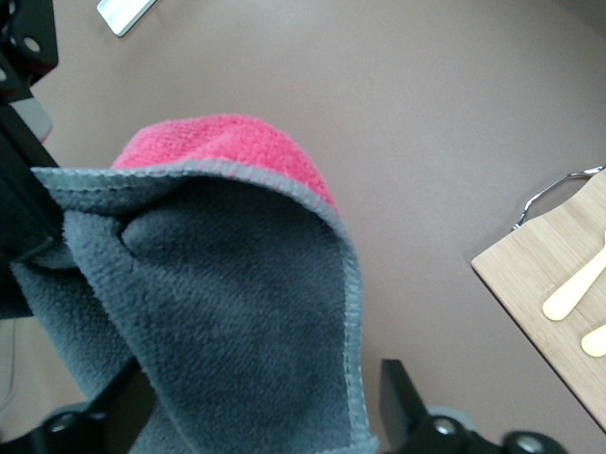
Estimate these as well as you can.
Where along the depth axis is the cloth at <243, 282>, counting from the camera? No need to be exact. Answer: 137 mm.
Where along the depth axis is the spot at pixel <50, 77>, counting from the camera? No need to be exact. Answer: 817 mm.
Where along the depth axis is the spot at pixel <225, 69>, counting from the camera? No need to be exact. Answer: 658 mm.
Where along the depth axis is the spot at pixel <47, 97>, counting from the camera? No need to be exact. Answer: 808 mm.
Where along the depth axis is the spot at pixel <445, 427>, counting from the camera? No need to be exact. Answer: 104 mm.
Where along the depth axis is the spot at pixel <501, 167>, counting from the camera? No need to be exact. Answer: 482 mm.
